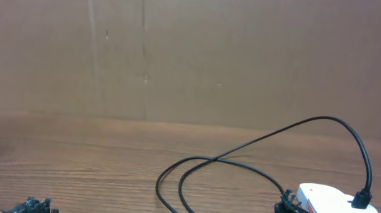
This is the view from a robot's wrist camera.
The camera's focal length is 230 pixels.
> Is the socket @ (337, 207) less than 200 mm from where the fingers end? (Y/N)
N
